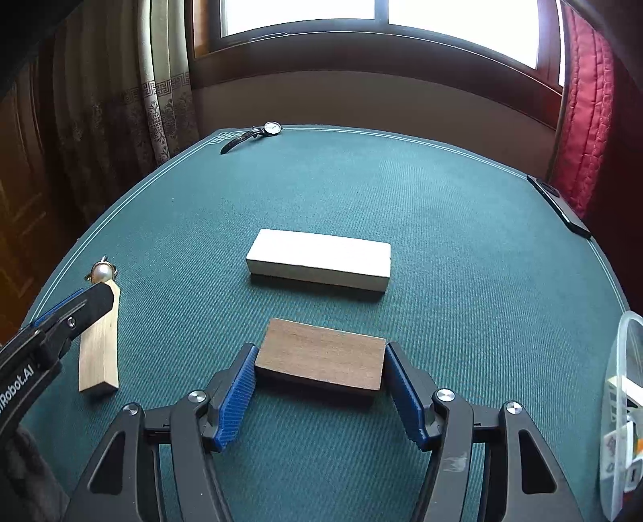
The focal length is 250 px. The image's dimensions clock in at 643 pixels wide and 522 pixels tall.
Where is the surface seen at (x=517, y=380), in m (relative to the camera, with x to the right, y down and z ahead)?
(0.120, 0.060, 0.109)

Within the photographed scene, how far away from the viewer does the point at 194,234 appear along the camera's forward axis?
0.197m

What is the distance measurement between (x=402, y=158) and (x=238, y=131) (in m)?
0.343

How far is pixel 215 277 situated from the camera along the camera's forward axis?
0.163 metres

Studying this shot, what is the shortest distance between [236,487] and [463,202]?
11.97 inches

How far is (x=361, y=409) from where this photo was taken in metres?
0.108

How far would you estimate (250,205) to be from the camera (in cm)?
22.1

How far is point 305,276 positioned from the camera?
0.154 m

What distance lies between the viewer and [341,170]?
264 millimetres

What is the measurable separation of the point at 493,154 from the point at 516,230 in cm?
43.1

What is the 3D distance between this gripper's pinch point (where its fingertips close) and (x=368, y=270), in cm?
5.3

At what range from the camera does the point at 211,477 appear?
44 millimetres

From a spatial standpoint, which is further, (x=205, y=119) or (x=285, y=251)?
(x=205, y=119)

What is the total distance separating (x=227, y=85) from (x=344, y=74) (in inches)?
13.54

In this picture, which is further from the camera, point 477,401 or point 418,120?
point 418,120

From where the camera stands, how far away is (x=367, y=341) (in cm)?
11.5

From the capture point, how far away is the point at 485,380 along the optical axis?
0.366ft

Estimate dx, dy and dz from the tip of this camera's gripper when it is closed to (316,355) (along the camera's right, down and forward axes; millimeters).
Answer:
(-4, -3, -18)

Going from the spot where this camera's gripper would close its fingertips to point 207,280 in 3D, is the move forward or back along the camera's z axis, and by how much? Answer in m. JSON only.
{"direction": "forward", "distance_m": 0.032}

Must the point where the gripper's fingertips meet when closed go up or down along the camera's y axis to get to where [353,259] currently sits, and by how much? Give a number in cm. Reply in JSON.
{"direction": "up", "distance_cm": 5.1}

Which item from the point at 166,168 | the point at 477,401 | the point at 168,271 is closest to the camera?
the point at 477,401

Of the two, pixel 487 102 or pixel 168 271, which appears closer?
pixel 168 271

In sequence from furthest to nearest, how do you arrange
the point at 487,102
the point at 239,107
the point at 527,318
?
the point at 239,107, the point at 487,102, the point at 527,318

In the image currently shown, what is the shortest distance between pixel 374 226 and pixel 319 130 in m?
0.296

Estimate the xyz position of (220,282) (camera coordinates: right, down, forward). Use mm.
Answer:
(-70, 0, 160)

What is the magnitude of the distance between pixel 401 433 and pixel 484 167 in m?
0.407

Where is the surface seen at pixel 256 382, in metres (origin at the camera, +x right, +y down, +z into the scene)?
(-0.034, 0.051, 0.117)
